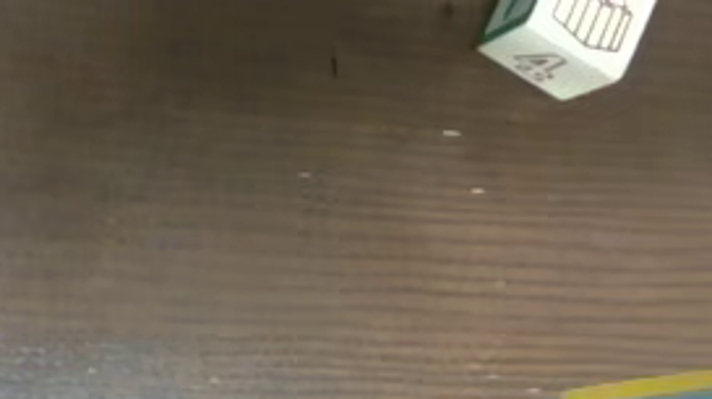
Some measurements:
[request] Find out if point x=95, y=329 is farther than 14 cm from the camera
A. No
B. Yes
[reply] B. Yes
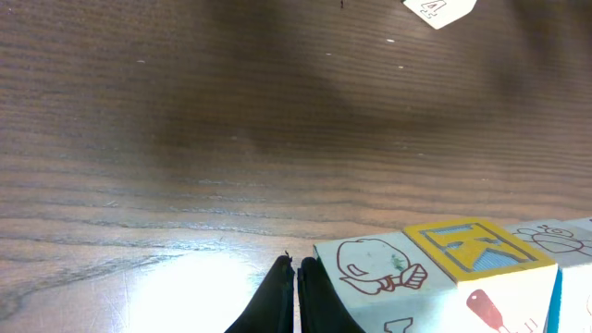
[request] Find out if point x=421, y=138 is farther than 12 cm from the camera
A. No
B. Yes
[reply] B. Yes
